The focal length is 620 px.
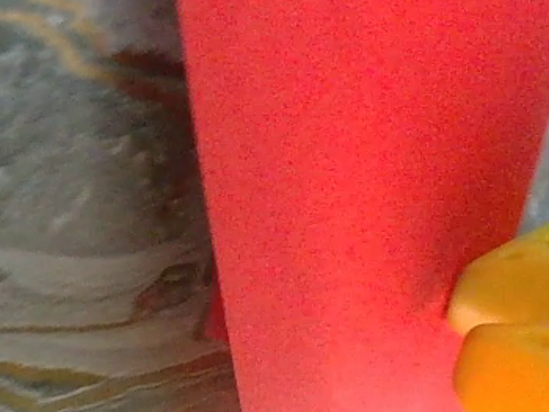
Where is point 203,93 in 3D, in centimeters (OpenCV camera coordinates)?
(-0.8, -1.3, 7.2)

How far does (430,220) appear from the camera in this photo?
0.116 m

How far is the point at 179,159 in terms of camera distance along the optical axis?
75mm

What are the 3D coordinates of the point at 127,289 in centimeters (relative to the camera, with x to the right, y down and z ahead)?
(-1.8, 1.0, 7.7)

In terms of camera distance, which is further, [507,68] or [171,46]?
[507,68]

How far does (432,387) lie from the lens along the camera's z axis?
0.143 meters

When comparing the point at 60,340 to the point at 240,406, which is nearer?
the point at 60,340

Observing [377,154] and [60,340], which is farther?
[377,154]

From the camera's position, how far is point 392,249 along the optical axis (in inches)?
4.36

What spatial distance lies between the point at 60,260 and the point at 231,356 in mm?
35

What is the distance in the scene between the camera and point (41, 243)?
67mm

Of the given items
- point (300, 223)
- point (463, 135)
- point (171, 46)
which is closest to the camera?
point (171, 46)

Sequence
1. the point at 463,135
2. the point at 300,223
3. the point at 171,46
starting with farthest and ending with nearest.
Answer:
1. the point at 463,135
2. the point at 300,223
3. the point at 171,46

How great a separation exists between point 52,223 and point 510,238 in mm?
109

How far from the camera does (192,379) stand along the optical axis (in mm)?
91

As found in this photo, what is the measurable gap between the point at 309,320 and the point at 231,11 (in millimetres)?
52

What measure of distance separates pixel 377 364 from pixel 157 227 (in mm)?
64

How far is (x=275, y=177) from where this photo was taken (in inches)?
3.34

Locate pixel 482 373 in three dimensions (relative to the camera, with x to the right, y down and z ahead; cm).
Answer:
(3.7, 3.0, 10.6)

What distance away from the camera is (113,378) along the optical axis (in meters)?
0.081

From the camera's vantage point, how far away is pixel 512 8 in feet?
0.359

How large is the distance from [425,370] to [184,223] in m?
0.082

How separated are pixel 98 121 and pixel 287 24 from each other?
1.04 inches
